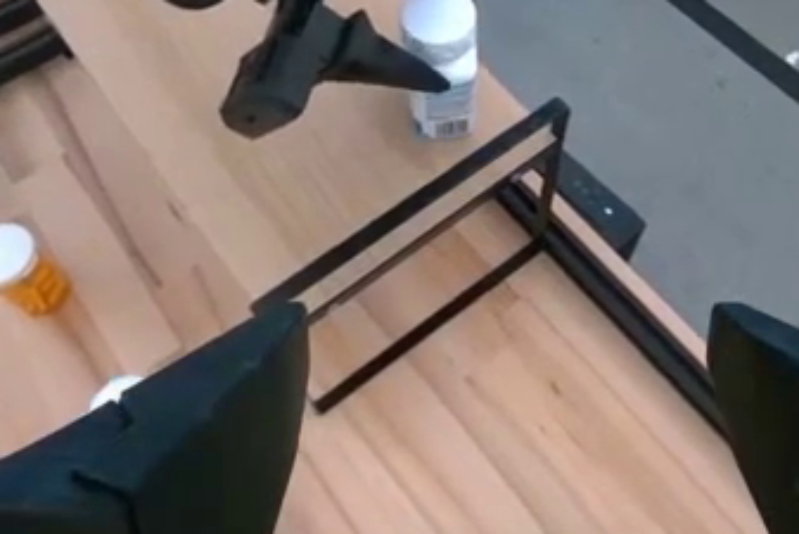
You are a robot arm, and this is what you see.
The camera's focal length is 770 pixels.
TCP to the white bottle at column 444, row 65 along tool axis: 0.311 m
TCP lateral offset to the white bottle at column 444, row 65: Left by 0.011 m
